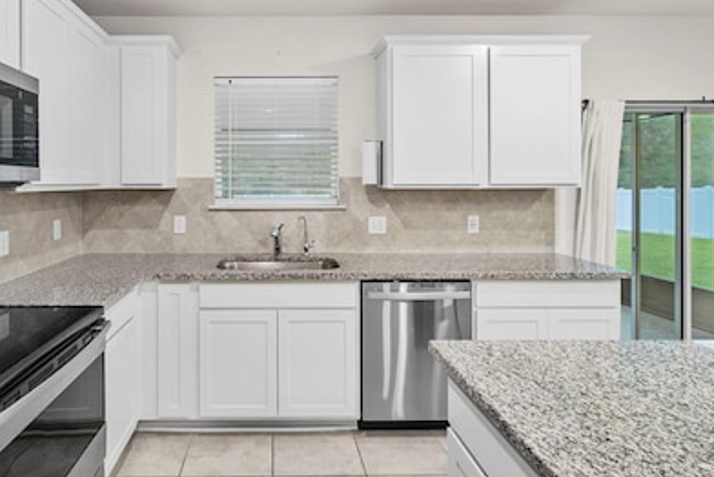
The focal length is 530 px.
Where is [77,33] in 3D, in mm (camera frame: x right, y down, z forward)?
(-1440, -1054, 2461)

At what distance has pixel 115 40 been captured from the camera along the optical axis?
292cm

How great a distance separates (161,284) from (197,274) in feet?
0.70

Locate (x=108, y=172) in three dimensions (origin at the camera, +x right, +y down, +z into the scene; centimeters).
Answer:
(-149, -39, 295)

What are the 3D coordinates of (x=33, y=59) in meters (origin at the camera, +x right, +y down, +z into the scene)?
(-1.36, -0.75, 1.98)

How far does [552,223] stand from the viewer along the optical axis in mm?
3812

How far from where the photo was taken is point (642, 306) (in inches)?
159

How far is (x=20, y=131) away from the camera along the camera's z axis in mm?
1751

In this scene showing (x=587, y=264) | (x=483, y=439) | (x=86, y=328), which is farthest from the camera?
(x=587, y=264)

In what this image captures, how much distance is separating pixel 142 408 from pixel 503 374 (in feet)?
7.29

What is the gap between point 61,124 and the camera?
2.30 meters

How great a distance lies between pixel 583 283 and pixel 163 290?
2314 millimetres

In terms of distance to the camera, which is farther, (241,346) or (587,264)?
(587,264)

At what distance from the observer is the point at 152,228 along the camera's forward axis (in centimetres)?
342

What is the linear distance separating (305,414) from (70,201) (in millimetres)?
1953

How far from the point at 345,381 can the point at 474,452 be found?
172 centimetres

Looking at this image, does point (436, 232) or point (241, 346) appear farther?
point (436, 232)

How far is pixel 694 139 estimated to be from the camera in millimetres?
3954

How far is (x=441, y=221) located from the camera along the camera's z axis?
3701 millimetres

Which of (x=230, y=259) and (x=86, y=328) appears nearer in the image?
(x=86, y=328)

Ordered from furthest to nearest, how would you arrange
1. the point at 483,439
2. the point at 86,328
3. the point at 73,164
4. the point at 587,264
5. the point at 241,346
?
the point at 587,264 > the point at 241,346 > the point at 73,164 > the point at 86,328 > the point at 483,439

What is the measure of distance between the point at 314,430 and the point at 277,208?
1.38m

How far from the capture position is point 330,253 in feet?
11.8
